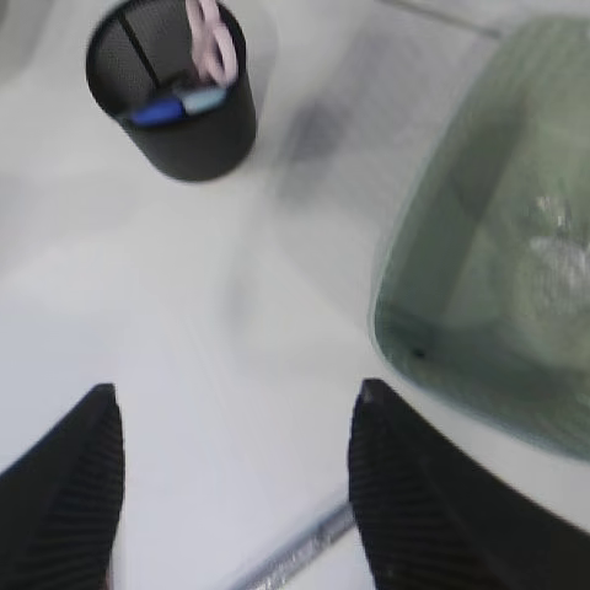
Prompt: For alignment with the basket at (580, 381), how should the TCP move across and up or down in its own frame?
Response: Right: 0.202 m; down: 0.129 m.

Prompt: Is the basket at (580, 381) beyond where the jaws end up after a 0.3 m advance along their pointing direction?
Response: No.

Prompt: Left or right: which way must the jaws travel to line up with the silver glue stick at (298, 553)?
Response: Right.

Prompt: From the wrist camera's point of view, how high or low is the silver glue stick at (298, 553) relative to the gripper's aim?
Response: Down: 0.222 m.

